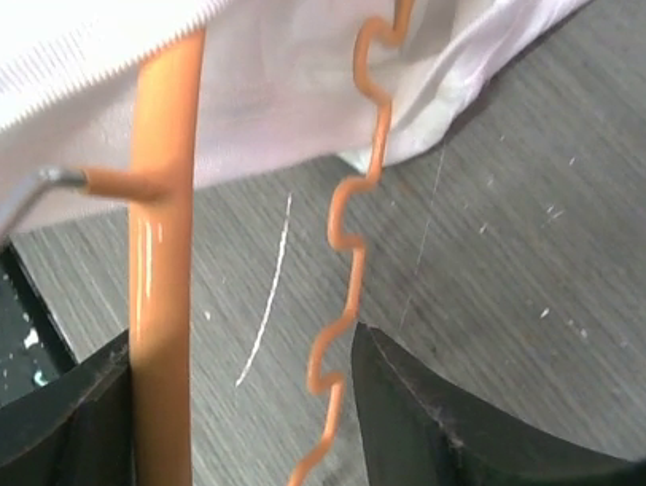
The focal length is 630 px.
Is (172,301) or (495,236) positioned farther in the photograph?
(495,236)

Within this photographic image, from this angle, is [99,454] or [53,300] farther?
[53,300]

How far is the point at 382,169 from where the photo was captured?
0.234 m

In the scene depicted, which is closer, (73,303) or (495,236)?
(495,236)

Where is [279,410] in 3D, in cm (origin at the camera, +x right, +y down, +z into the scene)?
(-1.7, 6.6, 24.3)

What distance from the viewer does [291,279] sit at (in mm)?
245

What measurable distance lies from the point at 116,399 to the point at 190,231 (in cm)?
3.3

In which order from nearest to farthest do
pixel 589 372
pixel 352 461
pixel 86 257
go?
1. pixel 589 372
2. pixel 352 461
3. pixel 86 257

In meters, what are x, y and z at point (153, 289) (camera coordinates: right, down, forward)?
(-0.029, 0.008, 0.106)

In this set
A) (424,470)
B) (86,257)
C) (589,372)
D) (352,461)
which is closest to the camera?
(424,470)

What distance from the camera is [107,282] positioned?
27.4 centimetres

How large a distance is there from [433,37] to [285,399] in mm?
141

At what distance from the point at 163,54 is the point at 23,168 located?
3.4cm

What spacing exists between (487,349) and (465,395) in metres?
0.125

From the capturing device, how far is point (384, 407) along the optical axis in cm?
11.8

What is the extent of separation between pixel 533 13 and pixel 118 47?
159 millimetres

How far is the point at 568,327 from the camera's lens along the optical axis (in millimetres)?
213

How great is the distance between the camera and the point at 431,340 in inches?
8.91

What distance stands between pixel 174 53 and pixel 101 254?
191 mm

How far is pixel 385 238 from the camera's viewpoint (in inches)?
9.22

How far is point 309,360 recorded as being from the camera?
23.8 cm

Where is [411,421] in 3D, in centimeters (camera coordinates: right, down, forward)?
(1.4, 2.8, 9.7)

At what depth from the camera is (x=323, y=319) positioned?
240 mm
